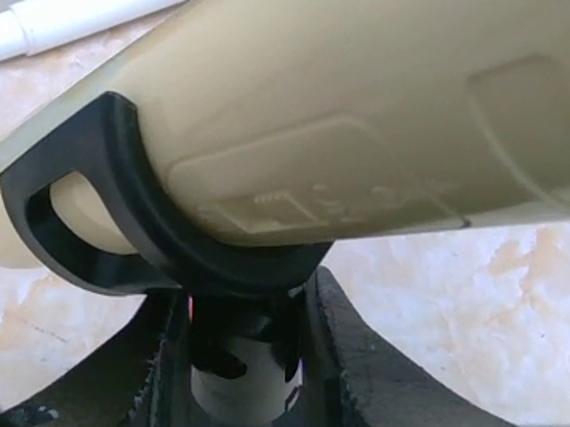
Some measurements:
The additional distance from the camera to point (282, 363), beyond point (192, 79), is 2.1 in.
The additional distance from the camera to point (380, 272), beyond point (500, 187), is 10.9 in.
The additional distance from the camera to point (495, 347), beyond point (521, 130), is 10.5 in.
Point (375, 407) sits 3.2 in from the camera.
